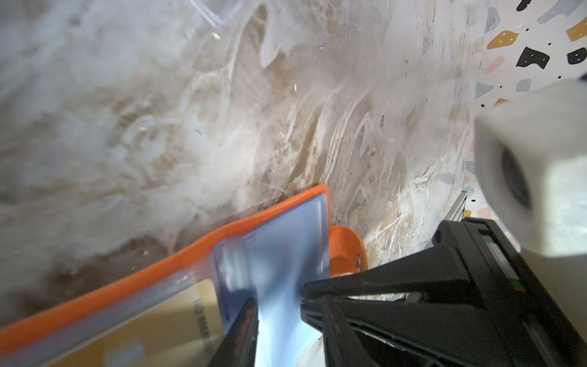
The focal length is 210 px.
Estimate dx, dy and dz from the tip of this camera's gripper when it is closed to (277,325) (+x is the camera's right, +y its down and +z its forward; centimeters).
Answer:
(-0.6, 1.7, 1.9)

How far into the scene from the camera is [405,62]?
17.6cm

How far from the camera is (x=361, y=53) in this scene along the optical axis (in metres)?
0.133

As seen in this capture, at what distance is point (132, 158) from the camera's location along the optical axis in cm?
6.4

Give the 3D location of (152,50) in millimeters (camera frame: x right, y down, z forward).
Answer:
(-42, -41, 63)

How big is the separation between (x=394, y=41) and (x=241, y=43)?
0.453 feet

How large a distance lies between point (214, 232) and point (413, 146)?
22.2 centimetres

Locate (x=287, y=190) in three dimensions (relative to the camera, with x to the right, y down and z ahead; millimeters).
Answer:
(-1, -1, 109)

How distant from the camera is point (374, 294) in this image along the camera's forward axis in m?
0.107

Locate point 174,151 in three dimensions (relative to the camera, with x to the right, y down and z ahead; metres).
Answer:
(-0.040, -0.013, 0.071)

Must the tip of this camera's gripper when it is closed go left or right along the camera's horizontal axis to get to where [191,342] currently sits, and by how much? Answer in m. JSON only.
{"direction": "left", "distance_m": 0.034}

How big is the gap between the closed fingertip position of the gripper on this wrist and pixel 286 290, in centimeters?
1.9

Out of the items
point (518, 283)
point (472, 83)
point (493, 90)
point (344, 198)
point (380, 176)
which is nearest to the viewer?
point (518, 283)

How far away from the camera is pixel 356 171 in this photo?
0.496 feet

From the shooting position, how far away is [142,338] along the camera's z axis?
63 millimetres

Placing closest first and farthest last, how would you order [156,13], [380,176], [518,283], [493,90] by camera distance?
[156,13]
[518,283]
[380,176]
[493,90]

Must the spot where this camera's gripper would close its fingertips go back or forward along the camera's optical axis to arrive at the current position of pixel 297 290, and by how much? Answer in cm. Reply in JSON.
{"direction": "forward", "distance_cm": 2.5}

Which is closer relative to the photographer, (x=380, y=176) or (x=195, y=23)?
(x=195, y=23)

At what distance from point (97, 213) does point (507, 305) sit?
0.148 m

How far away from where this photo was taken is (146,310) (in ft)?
0.208

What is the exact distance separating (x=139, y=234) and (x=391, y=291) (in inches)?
4.39

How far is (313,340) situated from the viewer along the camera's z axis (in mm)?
146

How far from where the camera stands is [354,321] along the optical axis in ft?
0.316

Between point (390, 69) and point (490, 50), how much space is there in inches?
17.44

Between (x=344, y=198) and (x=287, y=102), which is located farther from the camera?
(x=344, y=198)

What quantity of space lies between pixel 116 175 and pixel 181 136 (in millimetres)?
22

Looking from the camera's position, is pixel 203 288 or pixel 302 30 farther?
pixel 302 30
